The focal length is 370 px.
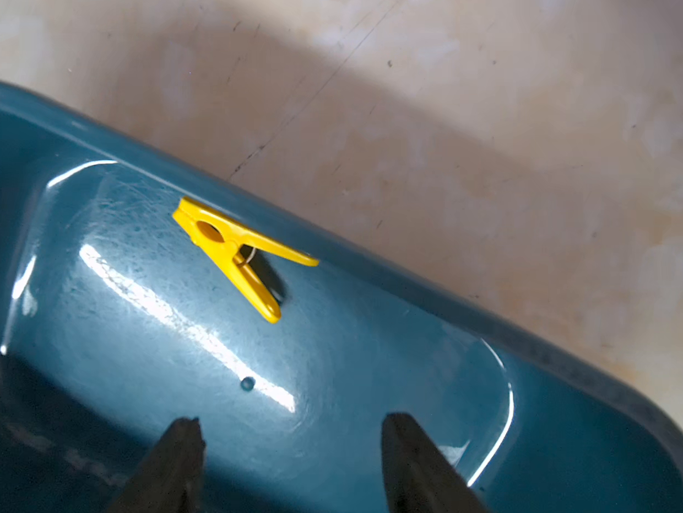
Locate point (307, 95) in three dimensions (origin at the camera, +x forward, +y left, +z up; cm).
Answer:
(13.6, 1.3, 5.7)

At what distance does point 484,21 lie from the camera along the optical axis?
0.447 ft

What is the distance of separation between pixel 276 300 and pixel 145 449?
0.307ft

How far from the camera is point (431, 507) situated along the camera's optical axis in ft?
0.234

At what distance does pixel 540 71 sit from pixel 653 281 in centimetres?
8.9

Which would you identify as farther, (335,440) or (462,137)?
(335,440)

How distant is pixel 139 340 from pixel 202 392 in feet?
0.115

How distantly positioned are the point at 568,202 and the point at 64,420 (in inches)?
9.10

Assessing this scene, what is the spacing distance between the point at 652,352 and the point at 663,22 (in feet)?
0.382

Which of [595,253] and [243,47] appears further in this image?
[595,253]

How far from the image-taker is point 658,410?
10.5cm

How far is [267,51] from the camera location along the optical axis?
0.131 meters

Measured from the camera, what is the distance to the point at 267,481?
0.173 m

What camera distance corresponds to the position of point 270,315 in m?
0.144

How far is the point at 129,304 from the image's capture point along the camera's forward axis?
147mm

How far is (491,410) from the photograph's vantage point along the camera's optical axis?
17.3 cm

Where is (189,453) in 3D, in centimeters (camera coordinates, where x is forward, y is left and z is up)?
(8.5, 3.6, -4.3)

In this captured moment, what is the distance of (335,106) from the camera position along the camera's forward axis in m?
0.138

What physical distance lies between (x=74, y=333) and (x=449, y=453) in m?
0.172

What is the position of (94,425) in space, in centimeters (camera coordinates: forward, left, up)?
(15.9, 11.4, -7.3)

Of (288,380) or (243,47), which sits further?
(288,380)
